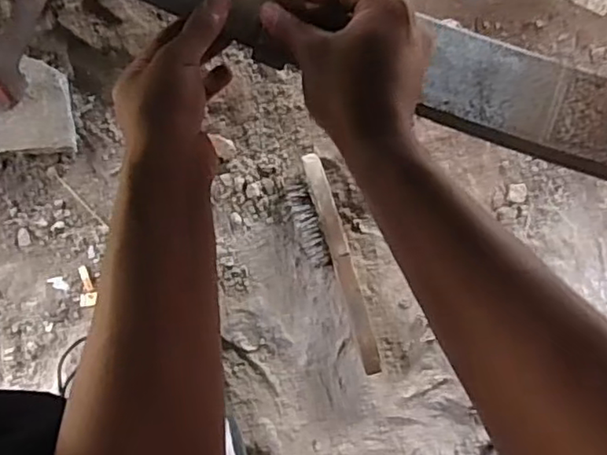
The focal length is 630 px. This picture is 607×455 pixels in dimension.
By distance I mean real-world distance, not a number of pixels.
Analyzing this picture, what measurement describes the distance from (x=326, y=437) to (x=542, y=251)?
31.1 cm

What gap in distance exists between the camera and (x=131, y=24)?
69.4 cm

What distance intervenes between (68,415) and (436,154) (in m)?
0.501

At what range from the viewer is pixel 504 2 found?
0.732 meters

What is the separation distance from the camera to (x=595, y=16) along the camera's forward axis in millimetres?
728

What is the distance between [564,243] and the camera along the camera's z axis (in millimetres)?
701

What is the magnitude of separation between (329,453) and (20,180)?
0.478 meters

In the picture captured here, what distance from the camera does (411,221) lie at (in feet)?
1.173

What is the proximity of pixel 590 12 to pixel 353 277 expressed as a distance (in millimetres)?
402

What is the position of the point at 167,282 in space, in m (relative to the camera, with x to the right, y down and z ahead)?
(-0.076, 0.031, 0.349)

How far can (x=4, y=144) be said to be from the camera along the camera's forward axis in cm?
69.0

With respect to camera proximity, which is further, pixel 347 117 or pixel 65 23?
pixel 65 23

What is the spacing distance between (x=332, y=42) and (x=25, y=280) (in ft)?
1.665

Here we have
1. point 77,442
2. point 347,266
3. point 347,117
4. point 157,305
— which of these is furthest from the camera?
point 347,266

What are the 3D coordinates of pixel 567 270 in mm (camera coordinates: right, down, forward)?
(285, 47, 702)

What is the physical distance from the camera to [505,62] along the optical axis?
47.2 cm

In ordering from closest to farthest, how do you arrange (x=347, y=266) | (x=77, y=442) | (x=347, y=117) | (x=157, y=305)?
(x=77, y=442)
(x=157, y=305)
(x=347, y=117)
(x=347, y=266)

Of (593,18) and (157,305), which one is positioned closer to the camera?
(157,305)

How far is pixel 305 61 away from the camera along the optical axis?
1.315 feet

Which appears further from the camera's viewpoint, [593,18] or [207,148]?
[593,18]

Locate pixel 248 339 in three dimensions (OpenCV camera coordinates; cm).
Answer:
(-6.1, 12.4, 69.4)

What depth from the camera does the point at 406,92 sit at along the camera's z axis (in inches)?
15.46

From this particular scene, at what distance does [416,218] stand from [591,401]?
4.89 inches
